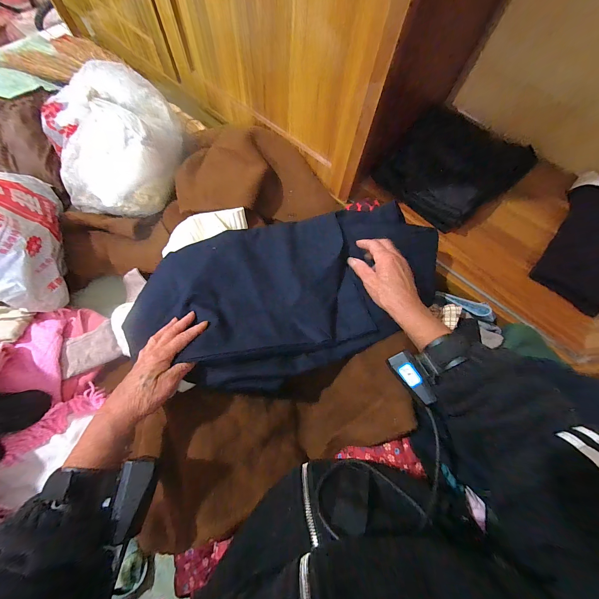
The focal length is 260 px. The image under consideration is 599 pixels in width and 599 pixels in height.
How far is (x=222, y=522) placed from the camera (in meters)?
0.31

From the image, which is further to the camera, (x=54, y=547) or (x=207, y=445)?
(x=207, y=445)

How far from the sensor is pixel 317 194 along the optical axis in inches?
22.91

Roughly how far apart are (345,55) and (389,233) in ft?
0.89

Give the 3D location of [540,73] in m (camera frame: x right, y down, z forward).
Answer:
(0.555, -0.522, 0.602)

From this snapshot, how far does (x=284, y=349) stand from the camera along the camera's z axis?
1.297 ft

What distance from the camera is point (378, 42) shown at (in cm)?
33.6

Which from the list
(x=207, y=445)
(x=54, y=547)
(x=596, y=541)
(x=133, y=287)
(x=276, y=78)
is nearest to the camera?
(x=596, y=541)

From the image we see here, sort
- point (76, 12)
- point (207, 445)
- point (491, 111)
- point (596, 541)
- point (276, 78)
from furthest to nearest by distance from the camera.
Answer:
1. point (76, 12)
2. point (491, 111)
3. point (276, 78)
4. point (207, 445)
5. point (596, 541)

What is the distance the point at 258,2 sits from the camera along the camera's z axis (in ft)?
1.37

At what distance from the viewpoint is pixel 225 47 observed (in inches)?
20.63

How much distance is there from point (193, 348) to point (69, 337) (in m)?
0.33

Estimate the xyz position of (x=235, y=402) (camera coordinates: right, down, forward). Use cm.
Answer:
(-9.7, 15.5, 39.4)

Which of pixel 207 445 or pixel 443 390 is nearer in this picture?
pixel 443 390

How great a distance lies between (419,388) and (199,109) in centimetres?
82.8

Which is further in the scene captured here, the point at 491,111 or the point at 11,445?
the point at 491,111

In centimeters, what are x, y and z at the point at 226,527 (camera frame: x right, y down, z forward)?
(-8.7, 27.0, 31.0)

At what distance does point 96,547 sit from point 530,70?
3.617 ft

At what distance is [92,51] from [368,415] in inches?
48.48

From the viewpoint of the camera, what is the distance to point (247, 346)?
15.18 inches

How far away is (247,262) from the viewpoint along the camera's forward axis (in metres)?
0.45

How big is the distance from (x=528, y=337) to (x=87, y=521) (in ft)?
2.16

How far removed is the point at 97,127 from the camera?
0.48 metres
